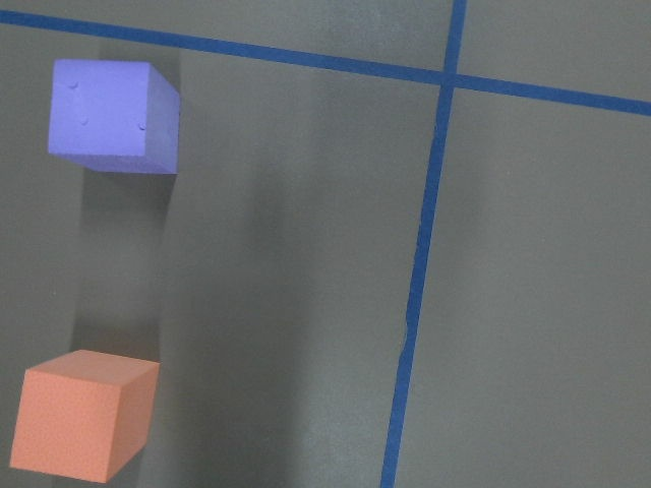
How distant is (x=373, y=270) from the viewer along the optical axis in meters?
0.348

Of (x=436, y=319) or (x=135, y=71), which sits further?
(x=436, y=319)

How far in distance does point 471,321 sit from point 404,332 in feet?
0.164

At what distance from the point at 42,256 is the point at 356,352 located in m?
0.246

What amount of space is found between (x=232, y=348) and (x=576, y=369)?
0.832ft

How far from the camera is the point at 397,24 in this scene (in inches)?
13.90

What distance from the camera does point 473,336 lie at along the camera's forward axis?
346 millimetres

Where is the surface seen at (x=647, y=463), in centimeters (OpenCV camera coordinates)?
(23.6, 16.2, 34.1)

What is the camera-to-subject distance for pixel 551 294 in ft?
1.134

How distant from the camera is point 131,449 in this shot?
320 millimetres

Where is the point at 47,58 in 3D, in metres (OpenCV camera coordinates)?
(-0.212, -0.140, 0.357)

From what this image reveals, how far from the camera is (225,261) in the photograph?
0.350 metres

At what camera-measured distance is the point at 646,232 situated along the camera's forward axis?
0.346m

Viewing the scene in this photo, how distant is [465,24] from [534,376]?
0.267 meters

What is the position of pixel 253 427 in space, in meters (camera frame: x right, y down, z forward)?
(-0.053, 0.137, 0.346)

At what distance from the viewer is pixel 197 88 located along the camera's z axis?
35.4cm

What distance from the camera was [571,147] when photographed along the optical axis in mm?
348

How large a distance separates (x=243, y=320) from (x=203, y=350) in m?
0.037

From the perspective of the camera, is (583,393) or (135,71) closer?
(135,71)

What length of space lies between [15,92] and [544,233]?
41.3 centimetres

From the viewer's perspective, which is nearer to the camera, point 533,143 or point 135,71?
point 135,71
